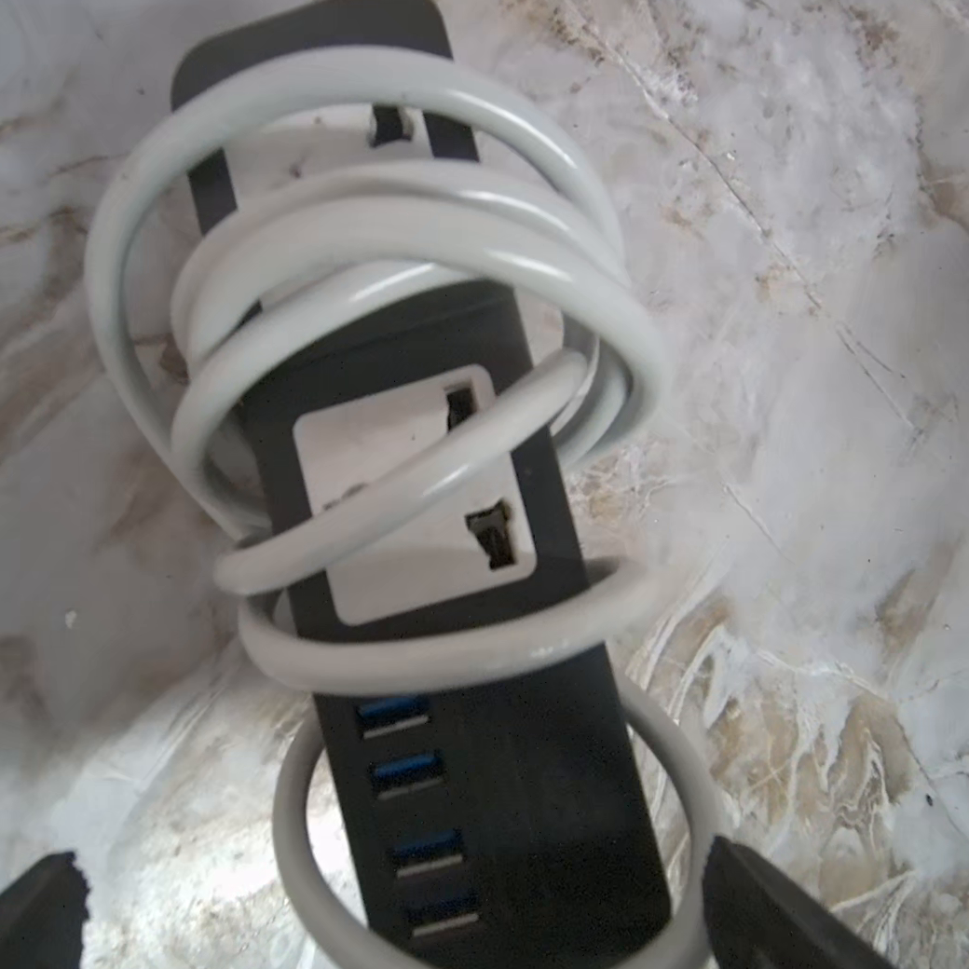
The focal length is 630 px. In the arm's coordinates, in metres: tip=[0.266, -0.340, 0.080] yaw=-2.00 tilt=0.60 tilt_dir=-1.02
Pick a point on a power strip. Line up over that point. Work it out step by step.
Power strip: at (540, 795)
Where the gripper would land: (391, 871)
Gap right in the image ≈ 0.023 m
Gap up in the image ≈ 0.010 m
Image right, in the arm's axes = (cos(yaw), sin(yaw)) = (cos(-2.00), sin(-2.00)) = (-0.416, -0.909)
Image up, in the arm's axes = (-sin(yaw), cos(yaw)) = (0.909, -0.416)
Move = gap right × image right + gap up × image up = 0.023 × (-0.416, -0.909) + 0.010 × (0.909, -0.416) = (0.000, -0.025) m
Goal = tip + move = (0.266, -0.340) + (0.000, -0.025) = (0.266, -0.365) m
Length of the move = √(0.000² + (-0.025)²) = 0.025 m
Already lined up (within 0.02 m)? 0.025 ≥ 0.02, so no
